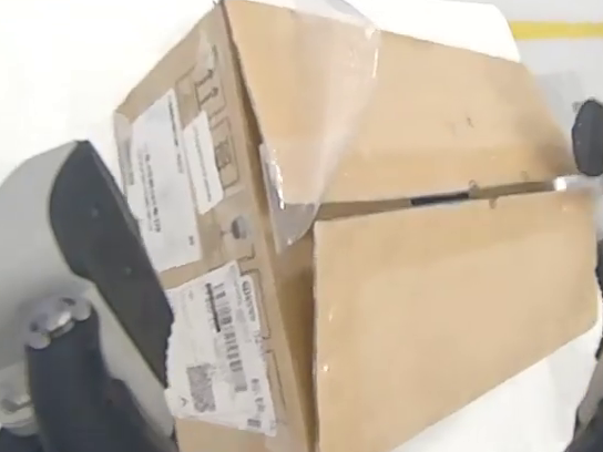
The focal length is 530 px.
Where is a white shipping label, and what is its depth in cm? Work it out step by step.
Location: (159, 156)
Edge pixels: (147, 109), (174, 268)
Size in pixels = √((174 − 147)² + (268 − 109)²) = 161 px
Physical size ≈ 10.2 cm
Distance from the camera = focal length × physical size ÷ size in pixels = 530 × 10.2 ÷ 161 = 33.6 cm
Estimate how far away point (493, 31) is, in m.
0.827
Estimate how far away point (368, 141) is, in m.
0.300
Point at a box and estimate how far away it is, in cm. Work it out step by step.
Location: (360, 242)
Edge pixels: (318, 14), (410, 436)
Size in pixels = √((410 − 318)² + (436 − 14)²) = 432 px
Physical size ≈ 23.1 cm
Distance from the camera = focal length × physical size ÷ size in pixels = 530 × 23.1 ÷ 432 = 28.3 cm
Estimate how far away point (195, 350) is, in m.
0.299
